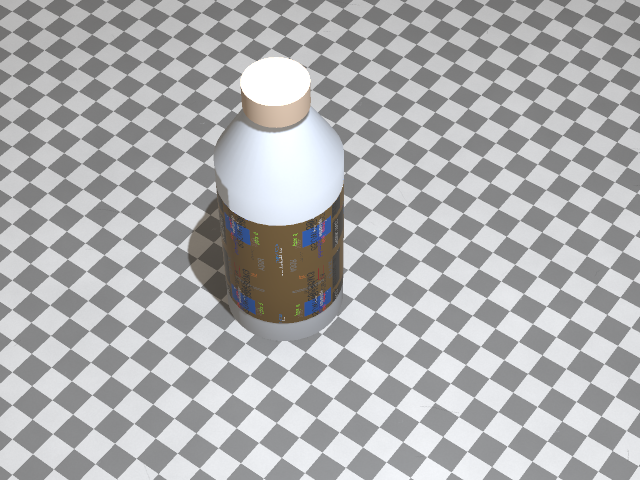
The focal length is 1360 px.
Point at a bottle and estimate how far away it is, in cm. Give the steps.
Pixel: (281, 206)
Endpoints: (217, 198), (343, 198)
Size in the image = 343 - 217 = 126 px
Real size ≈ 5.8 cm
Depth = focal length · real size / size in the image = 1360 · 5.8 / 126 = 62.6 cm
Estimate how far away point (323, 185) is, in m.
0.602
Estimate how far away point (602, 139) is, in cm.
76.4
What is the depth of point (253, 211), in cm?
60.4
